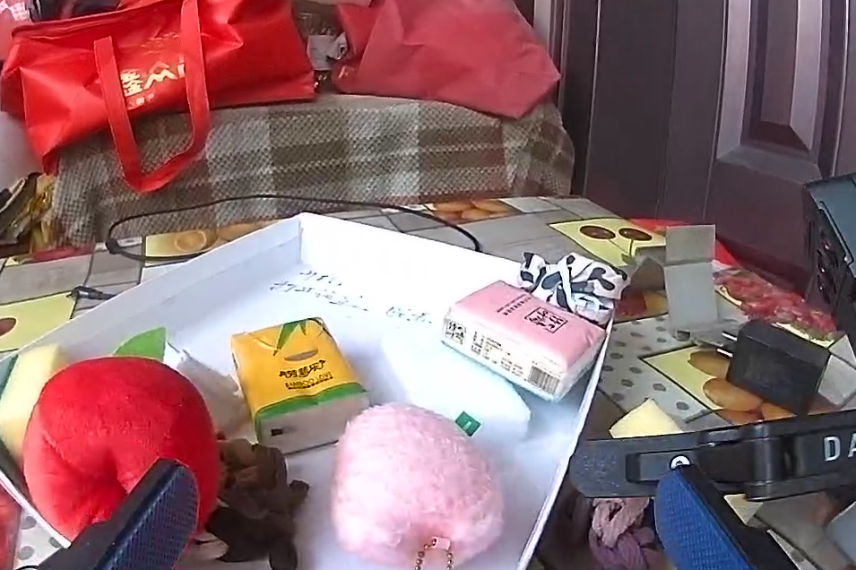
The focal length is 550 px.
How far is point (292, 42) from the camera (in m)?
0.642
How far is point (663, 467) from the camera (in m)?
0.147
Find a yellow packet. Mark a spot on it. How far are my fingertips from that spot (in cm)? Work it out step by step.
Where the fingertips would meet: pixel (424, 463), depth ~ 13.1 cm
Yellow packet: pixel (300, 384), depth ~ 24.3 cm
Ahead = object depth - fingertip depth = 24.3 - 13.1 = 11.2 cm
Right of the fingertips ~ -5.6 cm
Down from the fingertips ~ -0.5 cm
Straight-line distance = sqrt(ahead**2 + right**2 + down**2) = sqrt(11.2**2 + (-5.6)**2 + (-0.5)**2) = 12.5 cm
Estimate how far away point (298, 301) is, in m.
0.373
